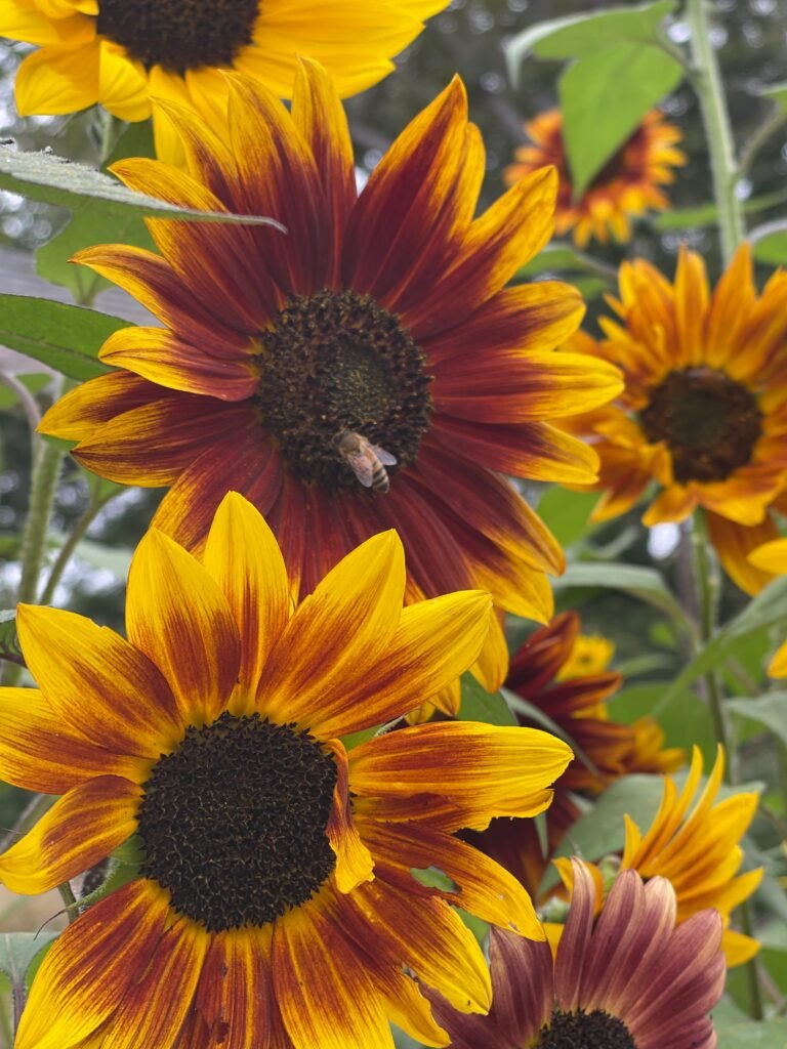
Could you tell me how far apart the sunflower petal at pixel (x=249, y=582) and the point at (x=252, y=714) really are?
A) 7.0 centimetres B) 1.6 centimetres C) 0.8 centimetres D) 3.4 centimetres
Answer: D
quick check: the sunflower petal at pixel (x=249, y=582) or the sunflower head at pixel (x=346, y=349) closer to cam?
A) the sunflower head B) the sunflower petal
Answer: B
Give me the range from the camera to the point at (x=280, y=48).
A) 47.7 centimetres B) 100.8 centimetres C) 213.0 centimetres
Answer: A
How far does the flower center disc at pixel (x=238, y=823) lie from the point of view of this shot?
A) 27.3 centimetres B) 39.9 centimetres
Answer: B
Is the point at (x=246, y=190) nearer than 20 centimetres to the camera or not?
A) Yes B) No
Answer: B
